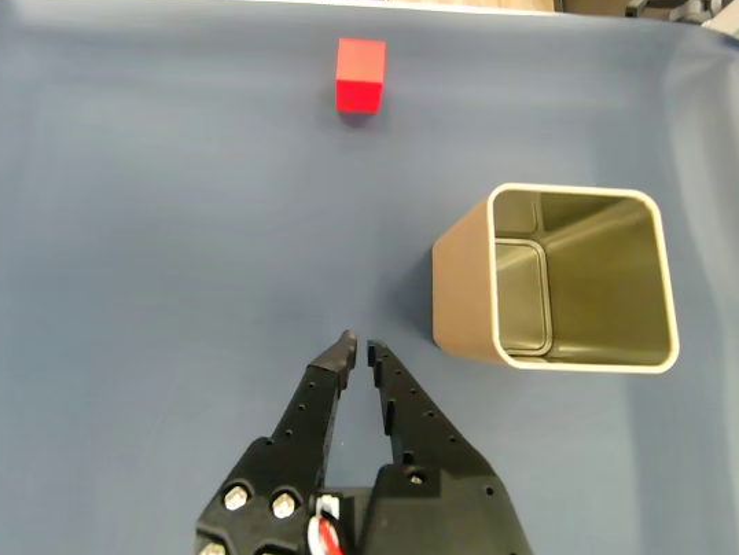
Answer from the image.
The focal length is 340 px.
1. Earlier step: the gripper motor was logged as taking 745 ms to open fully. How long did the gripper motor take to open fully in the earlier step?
745 ms
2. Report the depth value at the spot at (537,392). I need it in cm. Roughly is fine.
It's 22cm away.
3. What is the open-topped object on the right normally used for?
It is normally used for holding or storing things.
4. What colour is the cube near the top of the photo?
The cube is red.
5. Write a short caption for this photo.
Robot gripper near a cube and an open bin
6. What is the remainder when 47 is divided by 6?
5
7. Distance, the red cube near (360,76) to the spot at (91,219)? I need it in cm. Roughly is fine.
It comes to 20cm.
